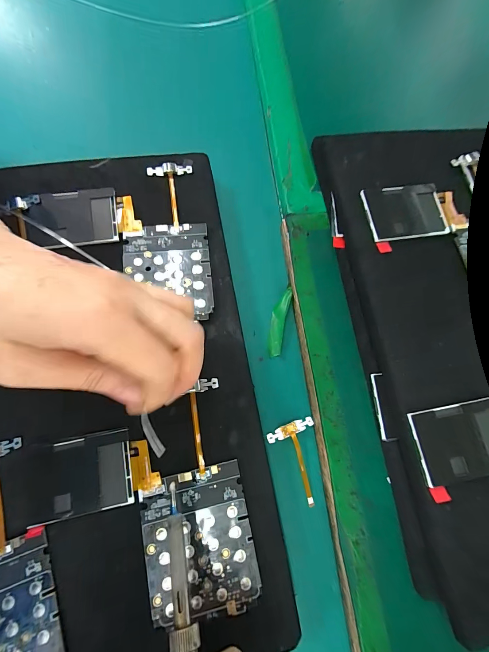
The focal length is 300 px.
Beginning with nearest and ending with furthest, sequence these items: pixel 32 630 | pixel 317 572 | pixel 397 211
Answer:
pixel 32 630
pixel 317 572
pixel 397 211

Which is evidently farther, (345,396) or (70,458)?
(345,396)

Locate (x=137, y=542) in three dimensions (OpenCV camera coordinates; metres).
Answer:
(-0.062, 0.127, 0.174)

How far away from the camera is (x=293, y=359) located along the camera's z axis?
0.766 feet

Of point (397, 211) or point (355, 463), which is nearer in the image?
point (355, 463)

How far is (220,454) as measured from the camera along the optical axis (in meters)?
0.190

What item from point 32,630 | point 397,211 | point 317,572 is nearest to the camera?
point 32,630

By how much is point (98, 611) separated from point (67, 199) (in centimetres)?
26.9

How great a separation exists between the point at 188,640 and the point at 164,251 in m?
0.213

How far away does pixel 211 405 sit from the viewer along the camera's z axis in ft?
0.651

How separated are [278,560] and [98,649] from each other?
0.109 meters

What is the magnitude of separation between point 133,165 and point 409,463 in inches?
11.68

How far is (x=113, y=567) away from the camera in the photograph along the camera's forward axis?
0.571 ft

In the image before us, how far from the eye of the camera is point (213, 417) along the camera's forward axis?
7.74 inches

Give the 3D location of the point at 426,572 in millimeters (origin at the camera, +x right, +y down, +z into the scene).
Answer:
(110, 149, 179)

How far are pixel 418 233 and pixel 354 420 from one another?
14.6 cm

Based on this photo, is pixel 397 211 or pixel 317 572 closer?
pixel 317 572

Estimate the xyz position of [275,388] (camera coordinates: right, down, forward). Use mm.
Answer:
(24, 48, 229)

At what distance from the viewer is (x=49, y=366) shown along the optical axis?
12.8 centimetres

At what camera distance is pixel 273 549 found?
180 millimetres

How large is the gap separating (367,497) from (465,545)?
55mm

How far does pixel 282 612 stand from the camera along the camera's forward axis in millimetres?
173

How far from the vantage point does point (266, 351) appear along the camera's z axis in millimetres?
235
